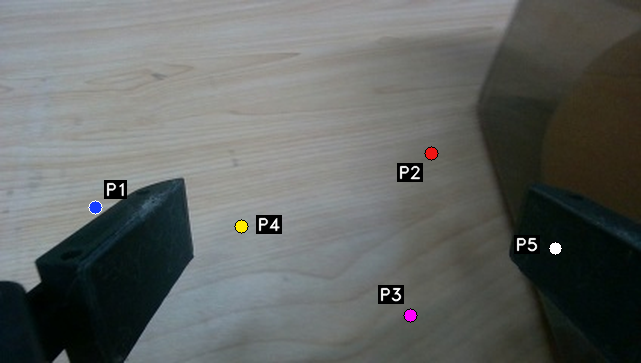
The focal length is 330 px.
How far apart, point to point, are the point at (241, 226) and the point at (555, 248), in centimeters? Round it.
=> ~11 centimetres
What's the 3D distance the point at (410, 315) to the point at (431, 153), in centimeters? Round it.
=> ~9 centimetres
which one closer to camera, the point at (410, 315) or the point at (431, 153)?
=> The point at (410, 315)
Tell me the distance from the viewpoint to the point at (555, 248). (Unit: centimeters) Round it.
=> ~7 centimetres
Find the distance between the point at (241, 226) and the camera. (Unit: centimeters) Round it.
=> ~14 centimetres
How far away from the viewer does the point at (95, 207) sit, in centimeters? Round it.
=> ~15 centimetres
